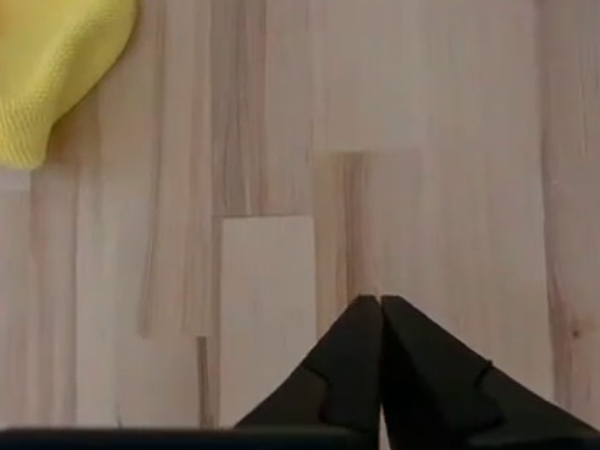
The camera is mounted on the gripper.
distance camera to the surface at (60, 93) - 23.5cm
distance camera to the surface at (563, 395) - 20.4cm
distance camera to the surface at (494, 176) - 21.7cm
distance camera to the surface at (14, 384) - 26.1cm
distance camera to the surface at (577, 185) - 20.9cm
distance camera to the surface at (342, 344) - 8.2cm
